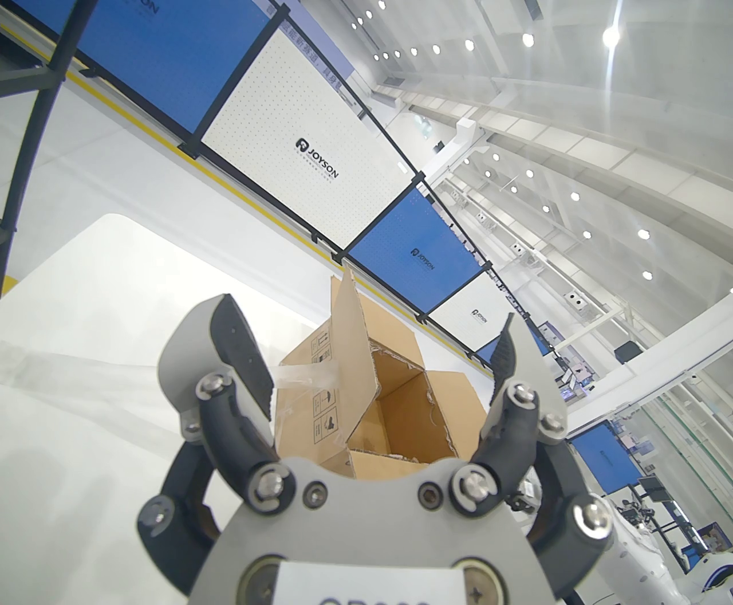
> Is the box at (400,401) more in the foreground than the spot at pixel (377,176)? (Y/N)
Y
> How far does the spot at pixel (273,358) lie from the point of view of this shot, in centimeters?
That's 55.2 centimeters.
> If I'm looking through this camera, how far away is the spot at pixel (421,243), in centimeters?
287.5 centimeters, roughly.
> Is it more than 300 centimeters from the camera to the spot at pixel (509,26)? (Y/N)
Y
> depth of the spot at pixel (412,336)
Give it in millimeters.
I'd estimate 726 millimeters.
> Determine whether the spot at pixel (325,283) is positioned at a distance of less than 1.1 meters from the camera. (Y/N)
N
